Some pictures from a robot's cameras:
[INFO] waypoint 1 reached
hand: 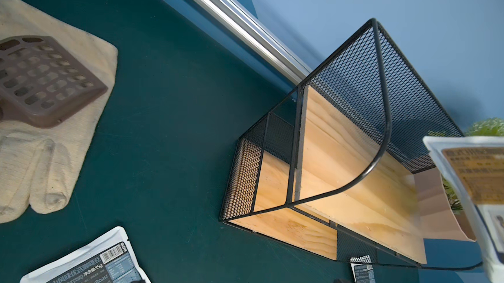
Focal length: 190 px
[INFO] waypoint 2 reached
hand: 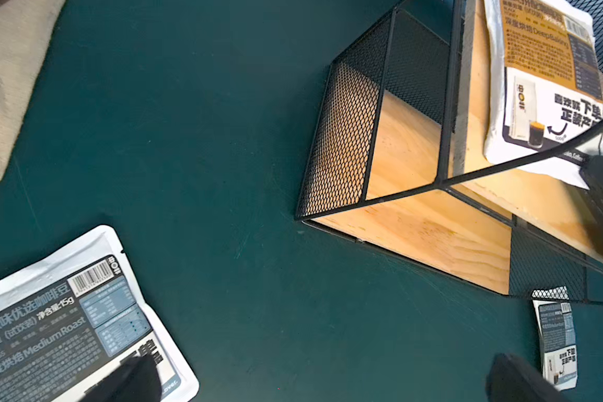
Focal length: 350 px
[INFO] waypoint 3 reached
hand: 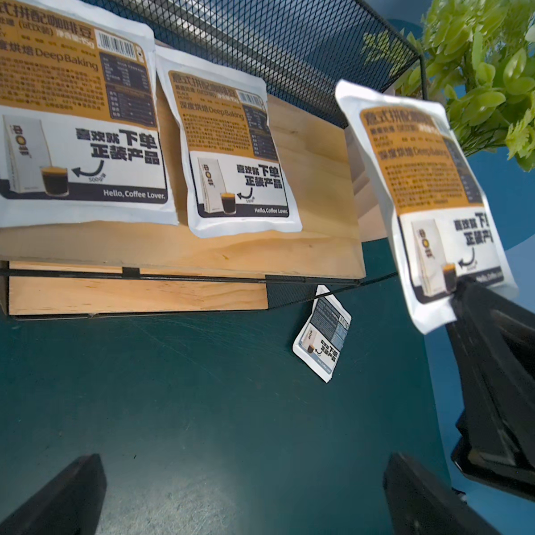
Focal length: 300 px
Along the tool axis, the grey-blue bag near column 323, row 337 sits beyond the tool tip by 12.3 in.
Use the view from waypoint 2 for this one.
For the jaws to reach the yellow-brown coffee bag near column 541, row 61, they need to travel 4.7 in right, 1.7 in up and 5.2 in forward.
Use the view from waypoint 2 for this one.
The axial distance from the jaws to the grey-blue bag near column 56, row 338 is 2.9 in.
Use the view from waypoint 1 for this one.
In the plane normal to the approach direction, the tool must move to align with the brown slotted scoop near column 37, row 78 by 9.0 in left and 2.9 in up.
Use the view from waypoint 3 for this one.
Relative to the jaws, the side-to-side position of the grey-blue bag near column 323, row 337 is 4.7 in right.
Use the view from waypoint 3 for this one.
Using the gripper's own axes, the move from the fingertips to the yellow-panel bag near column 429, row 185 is 3.6 in right, 2.4 in up and 3.6 in forward.
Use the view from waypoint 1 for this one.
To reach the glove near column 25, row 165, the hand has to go left.
